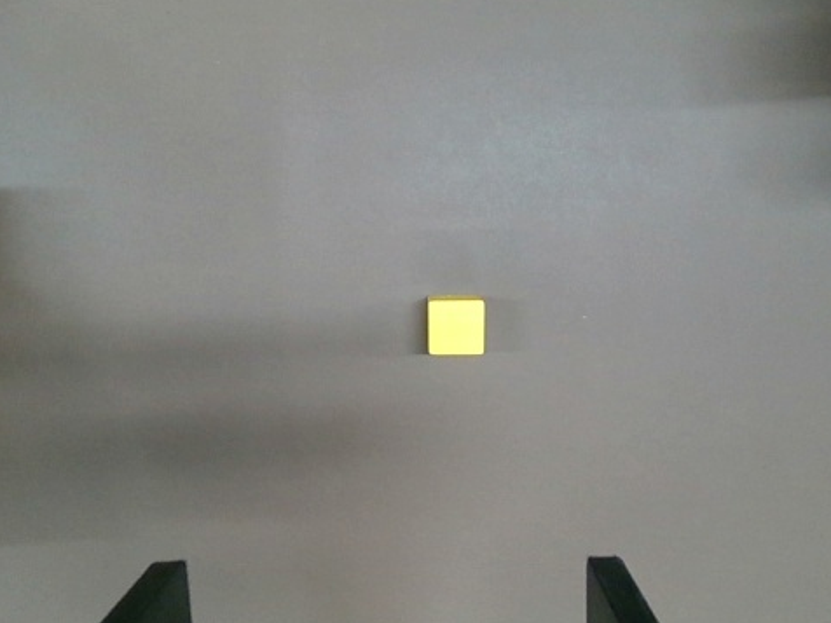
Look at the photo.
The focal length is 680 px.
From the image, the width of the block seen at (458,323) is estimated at 0.06 meters.
